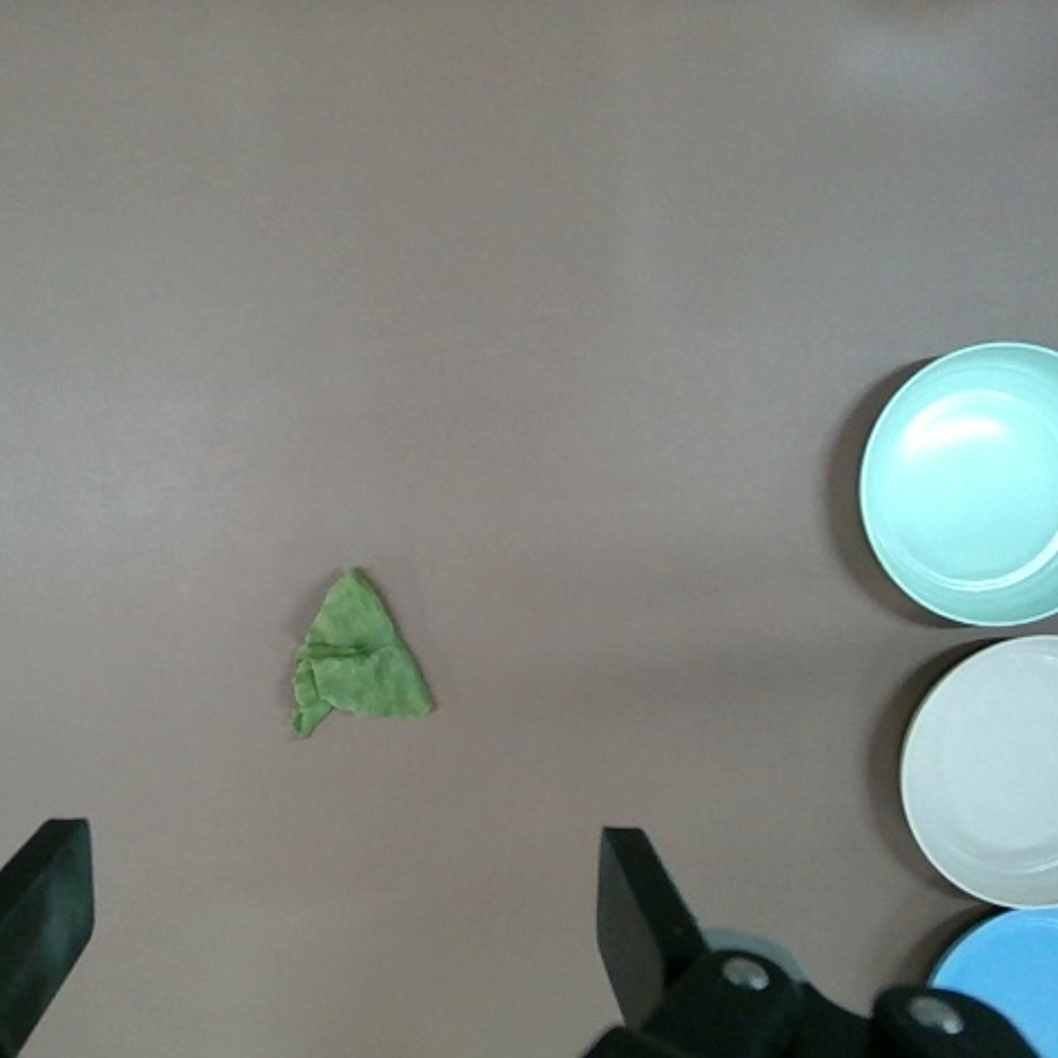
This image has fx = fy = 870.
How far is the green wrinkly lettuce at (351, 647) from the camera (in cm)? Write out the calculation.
True span ≈ 10.0 cm
Edges: (339, 578), (363, 716)
Span in the image = √((363 - 339)² + (716 - 578)²) = 140 px
Distance from the camera = focal length × true span / span in the image = 870 × 10.0 / 140 = 62.1 cm
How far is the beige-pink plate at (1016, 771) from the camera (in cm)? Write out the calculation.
True span ≈ 19.0 cm
Edges: (1002, 642), (1002, 903)
Span in the image = 903 - 642 = 261 px
Distance from the camera = focal length × true span / span in the image = 870 × 19.0 / 261 = 63.3 cm
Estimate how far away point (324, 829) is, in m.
0.63
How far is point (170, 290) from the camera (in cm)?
60.7
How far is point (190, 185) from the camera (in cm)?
60.4
